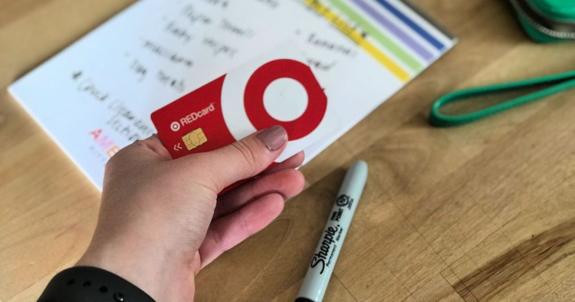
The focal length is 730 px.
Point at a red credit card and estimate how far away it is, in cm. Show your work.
Position in the image: (249, 107)
Edge pixels: (156, 128), (322, 91)
Size in pixels = √((322 - 156)² + (128 - 91)²) = 170 px
True size ≈ 8.7 cm
Depth = focal length × true size / size in pixels = 730 × 8.7 / 170 = 37.4 cm
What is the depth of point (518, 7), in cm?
42.5
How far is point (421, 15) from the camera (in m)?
0.436
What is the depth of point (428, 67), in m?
0.421
